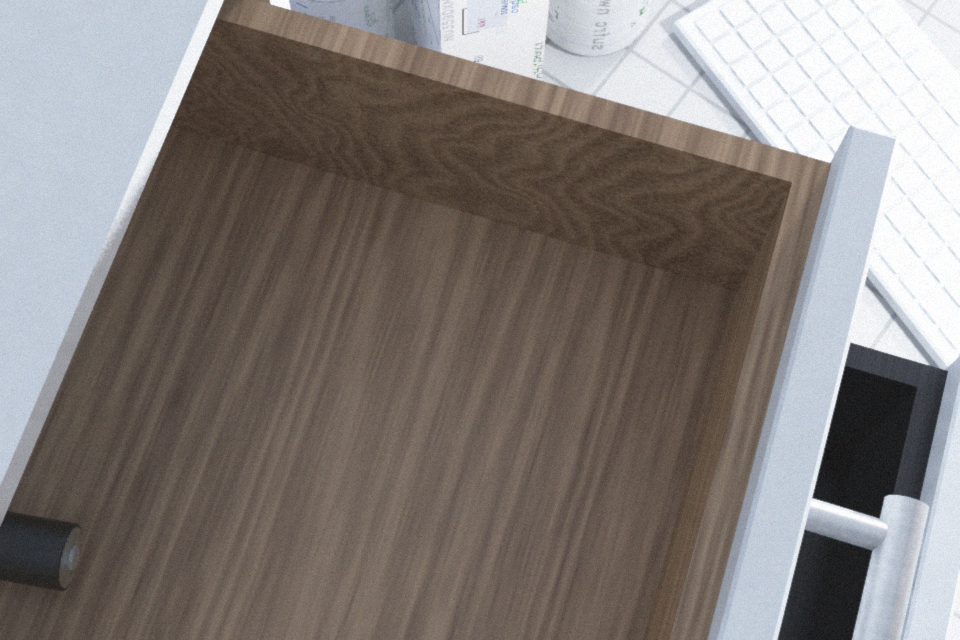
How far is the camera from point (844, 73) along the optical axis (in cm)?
95.8

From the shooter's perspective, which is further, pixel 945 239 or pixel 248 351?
pixel 945 239

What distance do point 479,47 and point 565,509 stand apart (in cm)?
47.3

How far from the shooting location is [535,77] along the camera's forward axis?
89.7cm

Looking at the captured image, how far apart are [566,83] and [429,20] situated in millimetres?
137

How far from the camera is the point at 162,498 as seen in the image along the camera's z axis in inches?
16.56

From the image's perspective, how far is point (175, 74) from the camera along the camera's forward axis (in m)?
0.344

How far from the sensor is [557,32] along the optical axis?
37.88 inches

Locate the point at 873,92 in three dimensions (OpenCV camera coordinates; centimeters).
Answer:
(24.8, -14.3, 95.3)

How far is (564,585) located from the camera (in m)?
0.414

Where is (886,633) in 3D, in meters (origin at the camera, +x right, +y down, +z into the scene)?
(0.096, 0.074, 0.358)

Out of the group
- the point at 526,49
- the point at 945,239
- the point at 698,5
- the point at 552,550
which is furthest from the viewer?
the point at 698,5

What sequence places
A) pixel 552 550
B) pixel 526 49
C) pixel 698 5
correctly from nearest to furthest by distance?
pixel 552 550
pixel 526 49
pixel 698 5

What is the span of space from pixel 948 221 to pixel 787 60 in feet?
0.470

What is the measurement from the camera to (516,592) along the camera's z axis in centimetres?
41.3

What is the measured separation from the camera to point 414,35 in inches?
38.70

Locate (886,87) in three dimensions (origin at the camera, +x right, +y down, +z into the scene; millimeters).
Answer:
(257, -147, 958)

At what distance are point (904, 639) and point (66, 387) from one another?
0.811ft

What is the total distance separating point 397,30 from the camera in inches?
38.74

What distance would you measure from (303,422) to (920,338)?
576 mm

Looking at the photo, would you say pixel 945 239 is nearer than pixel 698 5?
Yes

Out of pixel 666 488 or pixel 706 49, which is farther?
pixel 706 49

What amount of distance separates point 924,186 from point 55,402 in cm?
65.1
